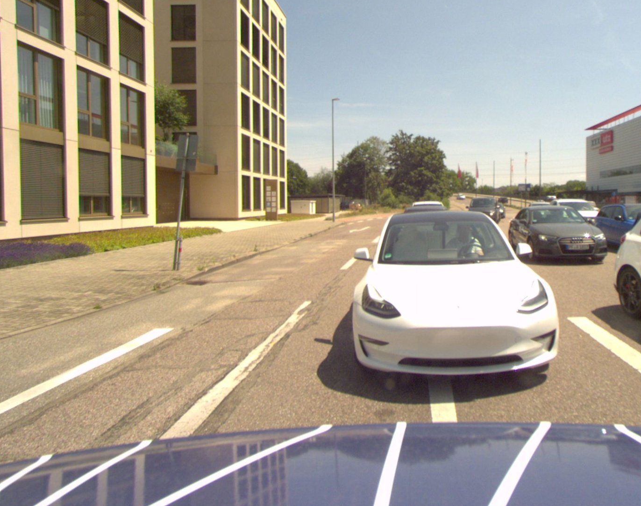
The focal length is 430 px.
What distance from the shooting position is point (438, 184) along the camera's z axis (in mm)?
73897

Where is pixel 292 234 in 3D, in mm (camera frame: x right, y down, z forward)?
(-1231, -1152, 24484)

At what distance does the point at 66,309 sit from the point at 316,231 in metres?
17.9

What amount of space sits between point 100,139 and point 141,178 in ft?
10.1

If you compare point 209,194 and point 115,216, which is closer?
point 115,216

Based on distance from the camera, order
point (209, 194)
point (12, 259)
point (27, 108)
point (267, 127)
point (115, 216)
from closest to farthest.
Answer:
point (12, 259) → point (27, 108) → point (115, 216) → point (209, 194) → point (267, 127)

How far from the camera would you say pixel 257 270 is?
41.1 feet

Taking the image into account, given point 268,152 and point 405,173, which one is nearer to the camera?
point 268,152

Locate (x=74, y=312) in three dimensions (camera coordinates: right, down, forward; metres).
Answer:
(-4.10, 0.96, 8.54)

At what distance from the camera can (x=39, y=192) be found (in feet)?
60.8

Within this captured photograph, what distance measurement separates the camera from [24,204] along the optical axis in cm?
1806

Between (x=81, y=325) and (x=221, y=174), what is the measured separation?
30.4 metres

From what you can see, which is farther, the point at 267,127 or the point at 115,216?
the point at 267,127

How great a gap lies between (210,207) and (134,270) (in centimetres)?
2552

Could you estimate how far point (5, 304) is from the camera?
29.9 feet

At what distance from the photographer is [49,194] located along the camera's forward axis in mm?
18956

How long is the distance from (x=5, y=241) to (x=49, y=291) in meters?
8.71

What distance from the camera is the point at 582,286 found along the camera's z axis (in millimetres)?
7329

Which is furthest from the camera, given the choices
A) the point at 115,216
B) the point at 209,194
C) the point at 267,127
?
the point at 267,127

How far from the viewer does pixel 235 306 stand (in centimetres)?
807

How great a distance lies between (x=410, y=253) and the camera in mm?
5737

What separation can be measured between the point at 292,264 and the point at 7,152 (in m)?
11.2

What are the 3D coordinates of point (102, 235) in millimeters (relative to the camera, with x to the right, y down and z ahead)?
(-8803, -910, 20087)
